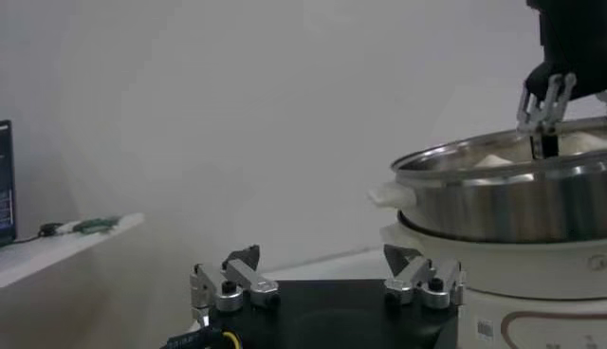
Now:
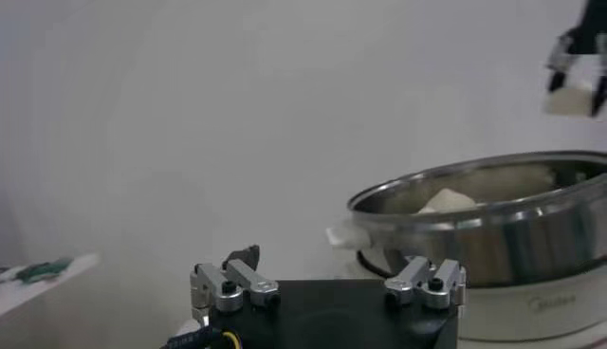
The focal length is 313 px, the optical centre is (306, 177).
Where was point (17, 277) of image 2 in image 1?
[74, 230]
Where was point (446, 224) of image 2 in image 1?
[497, 179]
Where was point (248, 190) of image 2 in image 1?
[284, 158]
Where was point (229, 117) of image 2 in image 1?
[267, 85]
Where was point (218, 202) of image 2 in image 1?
[254, 170]
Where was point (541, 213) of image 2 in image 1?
[603, 168]
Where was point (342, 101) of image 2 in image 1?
[381, 71]
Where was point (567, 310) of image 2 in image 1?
out of view
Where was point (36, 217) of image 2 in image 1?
[87, 179]
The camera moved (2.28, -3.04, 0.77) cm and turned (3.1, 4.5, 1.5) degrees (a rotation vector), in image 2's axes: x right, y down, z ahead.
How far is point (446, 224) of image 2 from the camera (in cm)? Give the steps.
In image 1: (497, 179)
Lens distortion: small
Without the rotation = (497, 179) rotated by (-3.1, -4.5, -1.5) degrees = (465, 191)
Disparity in y = 191 − 224 = -33 px
Pixels from centre = 191 − 177 = 14 px
Depth = (focal length × move down − pixels from centre × move ahead) ÷ disparity = (313 × (-3.04) − 14 × 0.77) ÷ (-33) = (-951.52 − 10.78) ÷ (-33) = -962.3 ÷ (-33) = 29.2 cm
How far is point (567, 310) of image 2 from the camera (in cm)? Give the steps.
In image 1: out of view, so can't triangulate
Depth by eye ≈ 28.1 cm
